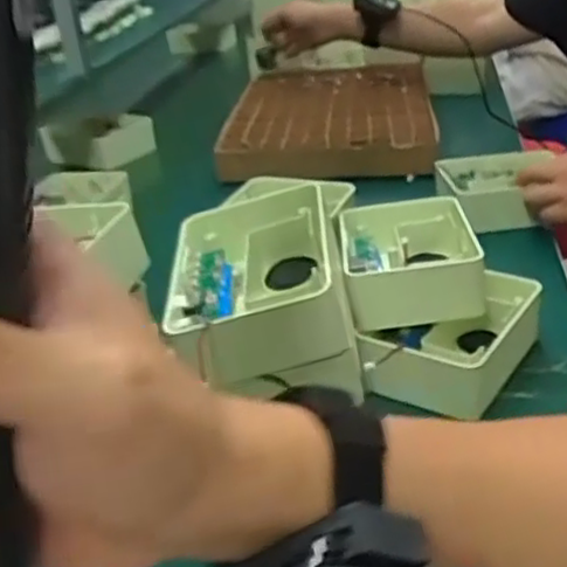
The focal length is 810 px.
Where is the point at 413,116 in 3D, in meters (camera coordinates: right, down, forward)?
(0.176, -0.228, 1.078)

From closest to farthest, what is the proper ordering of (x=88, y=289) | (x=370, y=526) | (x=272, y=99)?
(x=88, y=289), (x=370, y=526), (x=272, y=99)

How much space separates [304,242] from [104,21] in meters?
1.806

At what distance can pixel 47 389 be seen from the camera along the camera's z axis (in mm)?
165

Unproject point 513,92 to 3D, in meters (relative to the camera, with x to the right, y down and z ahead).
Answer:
(0.636, -0.526, 2.163)

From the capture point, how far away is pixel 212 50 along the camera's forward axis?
1946 millimetres

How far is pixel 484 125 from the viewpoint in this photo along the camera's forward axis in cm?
128.6

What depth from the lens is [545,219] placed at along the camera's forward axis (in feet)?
2.664

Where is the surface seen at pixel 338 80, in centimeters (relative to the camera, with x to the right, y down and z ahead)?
(8.9, -33.0, 129.0)

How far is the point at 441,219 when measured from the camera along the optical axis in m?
0.684

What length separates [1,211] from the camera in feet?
0.607

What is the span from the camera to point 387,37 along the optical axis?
115.0 centimetres

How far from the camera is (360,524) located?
0.229m

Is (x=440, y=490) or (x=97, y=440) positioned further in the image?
(x=440, y=490)

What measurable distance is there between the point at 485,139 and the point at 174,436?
1.168 m

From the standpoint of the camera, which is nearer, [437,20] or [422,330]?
[422,330]

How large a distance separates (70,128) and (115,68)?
56.1cm

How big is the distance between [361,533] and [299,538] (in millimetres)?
21

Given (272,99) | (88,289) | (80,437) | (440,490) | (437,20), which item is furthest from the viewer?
(272,99)

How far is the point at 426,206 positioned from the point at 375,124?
0.392 meters

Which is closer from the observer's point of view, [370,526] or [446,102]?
[370,526]

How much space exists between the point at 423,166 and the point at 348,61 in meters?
0.492

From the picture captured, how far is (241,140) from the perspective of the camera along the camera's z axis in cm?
103.3
